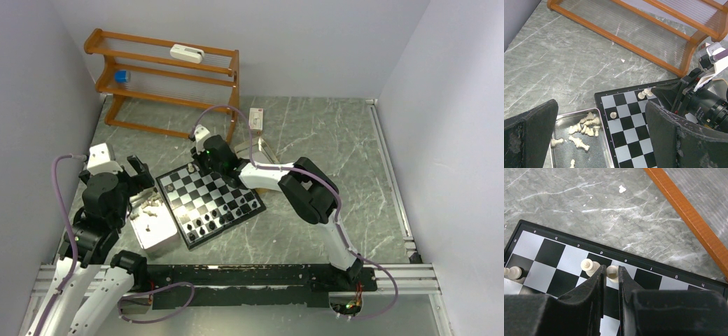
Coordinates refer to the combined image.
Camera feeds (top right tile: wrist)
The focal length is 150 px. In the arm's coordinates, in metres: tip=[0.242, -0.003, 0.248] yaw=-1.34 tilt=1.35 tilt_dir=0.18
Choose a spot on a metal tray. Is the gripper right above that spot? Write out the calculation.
Metal tray: at (595, 151)
Spot straight below the gripper: (583, 135)
Gap right in the image: about 0.033 m
Gap up in the image: about -0.034 m
Image right, in the arm's axes = (cos(yaw), sin(yaw)) = (cos(-1.34), sin(-1.34)) = (0.229, -0.973)
Image up, in the arm's axes = (-sin(yaw), cos(yaw)) = (0.973, 0.229)
Move = gap right * image right + gap up * image up = 0.033 * (0.229, -0.973) + (-0.034) * (0.973, 0.229) = (-0.026, -0.040) m
New position = tip + move = (0.242, -0.003) + (-0.026, -0.040) = (0.216, -0.043) m
Length of the move = sqrt((-0.026)^2 + (-0.040)^2) = 0.048 m
Lined up (within 0.02 m)? 0.048 >= 0.02, so no
